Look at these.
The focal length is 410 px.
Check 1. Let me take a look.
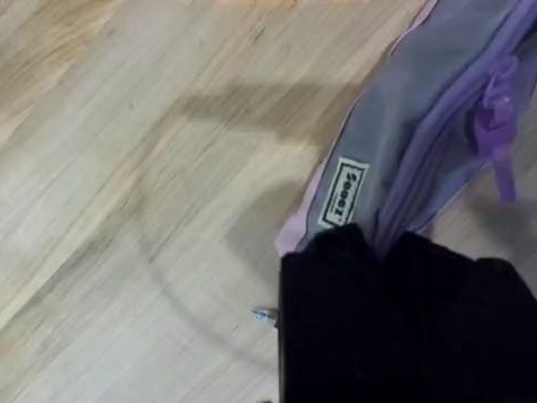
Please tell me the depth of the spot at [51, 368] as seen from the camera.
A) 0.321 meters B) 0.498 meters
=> A) 0.321 meters
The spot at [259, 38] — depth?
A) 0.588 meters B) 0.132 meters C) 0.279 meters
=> C) 0.279 meters
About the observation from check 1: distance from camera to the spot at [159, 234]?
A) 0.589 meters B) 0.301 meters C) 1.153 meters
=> B) 0.301 meters
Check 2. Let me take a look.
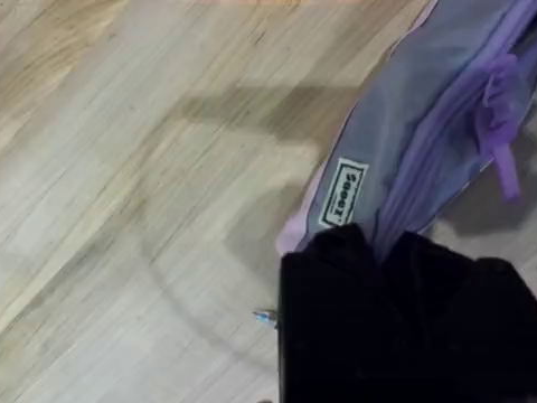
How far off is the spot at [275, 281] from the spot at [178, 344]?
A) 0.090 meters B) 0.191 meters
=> A) 0.090 meters
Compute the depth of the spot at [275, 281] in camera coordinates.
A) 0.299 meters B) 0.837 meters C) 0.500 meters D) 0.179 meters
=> A) 0.299 meters
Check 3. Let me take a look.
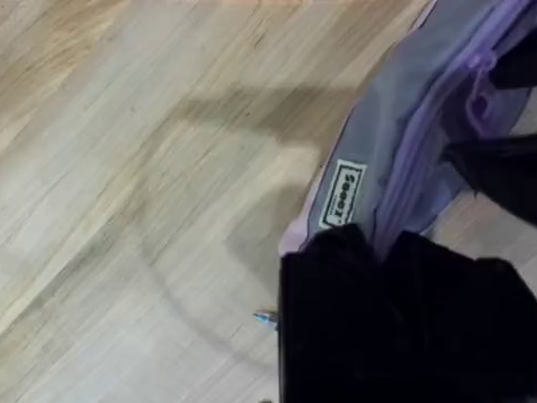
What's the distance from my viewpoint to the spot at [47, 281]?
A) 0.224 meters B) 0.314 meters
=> B) 0.314 meters
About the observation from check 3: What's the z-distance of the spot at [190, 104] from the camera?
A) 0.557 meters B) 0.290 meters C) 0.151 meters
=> B) 0.290 meters
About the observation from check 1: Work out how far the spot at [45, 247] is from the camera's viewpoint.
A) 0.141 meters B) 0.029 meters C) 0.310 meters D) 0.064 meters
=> C) 0.310 meters
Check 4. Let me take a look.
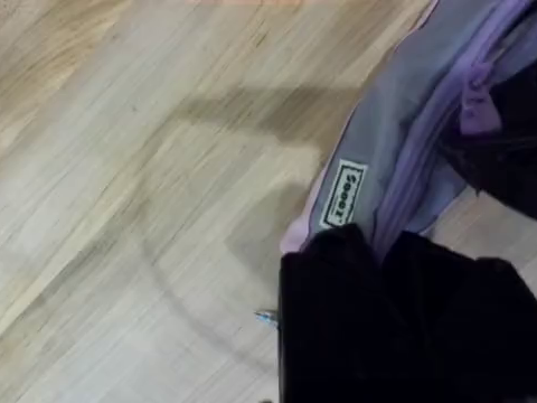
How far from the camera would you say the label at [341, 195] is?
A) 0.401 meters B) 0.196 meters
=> B) 0.196 meters
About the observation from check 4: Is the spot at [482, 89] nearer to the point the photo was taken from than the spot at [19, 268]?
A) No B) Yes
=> B) Yes
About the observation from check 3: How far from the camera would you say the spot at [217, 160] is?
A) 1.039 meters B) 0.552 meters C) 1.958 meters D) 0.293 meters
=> D) 0.293 meters
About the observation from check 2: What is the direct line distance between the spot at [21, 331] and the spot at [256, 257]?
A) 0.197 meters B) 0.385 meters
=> A) 0.197 meters
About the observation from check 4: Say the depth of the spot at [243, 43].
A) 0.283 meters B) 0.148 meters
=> A) 0.283 meters
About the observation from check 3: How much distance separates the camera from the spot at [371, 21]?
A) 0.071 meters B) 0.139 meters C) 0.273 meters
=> C) 0.273 meters
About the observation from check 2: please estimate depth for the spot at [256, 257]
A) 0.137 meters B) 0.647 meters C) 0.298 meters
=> C) 0.298 meters
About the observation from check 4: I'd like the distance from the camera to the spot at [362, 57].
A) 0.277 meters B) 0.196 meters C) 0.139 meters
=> A) 0.277 meters
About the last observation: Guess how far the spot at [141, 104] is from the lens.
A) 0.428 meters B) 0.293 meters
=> B) 0.293 meters
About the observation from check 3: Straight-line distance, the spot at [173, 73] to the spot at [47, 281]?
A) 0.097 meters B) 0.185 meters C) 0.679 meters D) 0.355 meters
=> B) 0.185 meters
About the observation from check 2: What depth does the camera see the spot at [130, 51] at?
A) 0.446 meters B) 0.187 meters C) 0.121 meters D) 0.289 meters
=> D) 0.289 meters
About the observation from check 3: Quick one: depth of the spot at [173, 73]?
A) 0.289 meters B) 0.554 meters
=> A) 0.289 meters
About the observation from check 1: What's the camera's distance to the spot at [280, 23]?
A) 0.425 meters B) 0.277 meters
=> B) 0.277 meters
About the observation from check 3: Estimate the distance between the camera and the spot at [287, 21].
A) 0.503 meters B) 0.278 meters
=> B) 0.278 meters
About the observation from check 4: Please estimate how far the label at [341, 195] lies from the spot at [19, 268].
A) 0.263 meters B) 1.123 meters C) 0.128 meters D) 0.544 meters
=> A) 0.263 meters
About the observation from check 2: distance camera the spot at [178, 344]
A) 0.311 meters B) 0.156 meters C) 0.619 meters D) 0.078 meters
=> A) 0.311 meters
